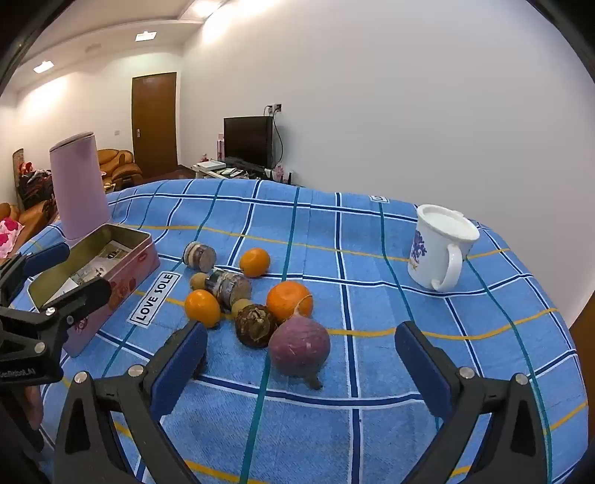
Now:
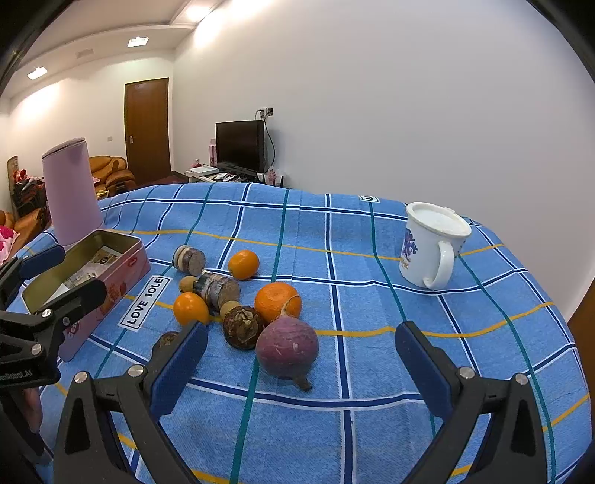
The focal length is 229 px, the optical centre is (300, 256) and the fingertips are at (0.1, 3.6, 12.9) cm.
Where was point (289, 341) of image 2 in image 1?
[303, 340]
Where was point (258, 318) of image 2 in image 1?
[270, 316]
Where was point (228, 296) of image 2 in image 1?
[239, 294]
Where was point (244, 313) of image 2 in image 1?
[257, 311]
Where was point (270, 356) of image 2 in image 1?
[284, 355]
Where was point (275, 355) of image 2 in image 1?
[288, 354]
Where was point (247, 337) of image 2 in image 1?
[259, 336]
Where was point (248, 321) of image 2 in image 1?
[261, 319]
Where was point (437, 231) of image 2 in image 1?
[446, 235]
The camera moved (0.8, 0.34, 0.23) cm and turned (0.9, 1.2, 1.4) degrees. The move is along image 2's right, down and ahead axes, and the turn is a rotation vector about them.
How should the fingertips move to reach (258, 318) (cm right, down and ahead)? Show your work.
Match in image 1: (270, 316)
Lens distortion: small
Corrected for the turn = (270, 316) rotated by (-0.9, -1.2, -1.4) degrees = (267, 321)
Parallax in x = 267 - 258 = 9 px, too small to triangulate
Depth ≈ 19.8 cm
Right of the camera ≈ -3.8 cm
Down from the camera ≈ 5.5 cm
Offset = (right, down, depth) - fingertips = (-3.8, 5.5, 19.8) - (0.1, 3.6, 12.9) = (-3.9, 1.9, 6.9) cm
Would closing now pinch that exact spot? no
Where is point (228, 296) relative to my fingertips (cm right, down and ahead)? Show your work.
Match in image 1: (239, 294)
Lens distortion: small
Corrected for the turn = (239, 294) rotated by (-0.9, -1.2, -1.4) degrees = (235, 299)
Parallax in x = 235 - 228 = 7 px, too small to triangulate
Depth ≈ 22.4 cm
Right of the camera ≈ -7.4 cm
Down from the camera ≈ 4.0 cm
Offset = (right, down, depth) - fingertips = (-7.4, 4.0, 22.4) - (0.1, 3.6, 12.9) = (-7.5, 0.4, 9.5) cm
Would closing now pinch that exact spot? no
